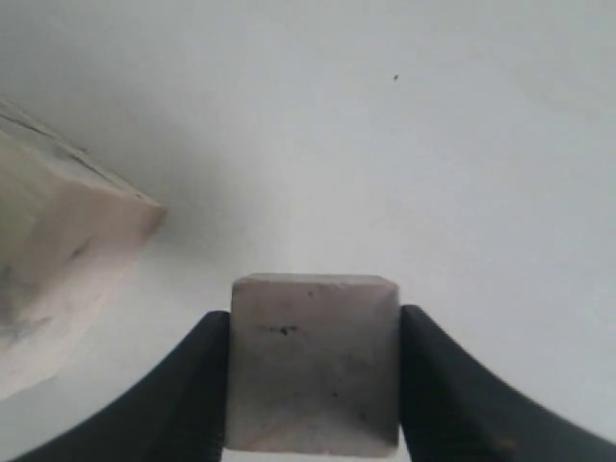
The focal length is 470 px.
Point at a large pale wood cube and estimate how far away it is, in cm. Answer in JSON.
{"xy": [313, 390], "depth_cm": 9.5}
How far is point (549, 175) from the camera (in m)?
0.180
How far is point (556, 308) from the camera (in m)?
0.179
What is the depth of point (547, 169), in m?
0.180
